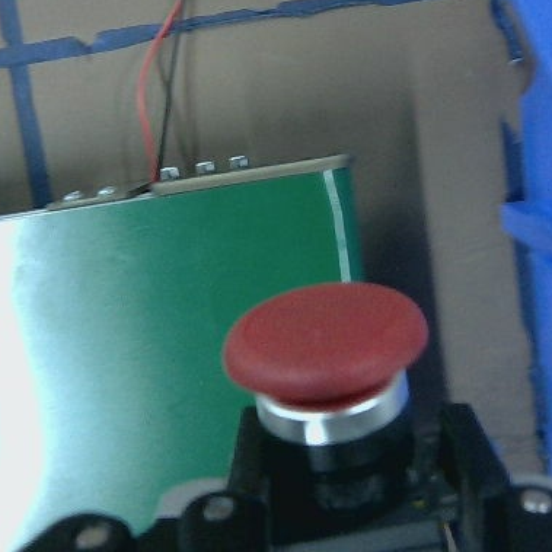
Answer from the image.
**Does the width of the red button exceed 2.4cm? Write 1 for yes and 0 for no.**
1

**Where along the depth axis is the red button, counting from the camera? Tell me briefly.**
Approximately 13.1cm.

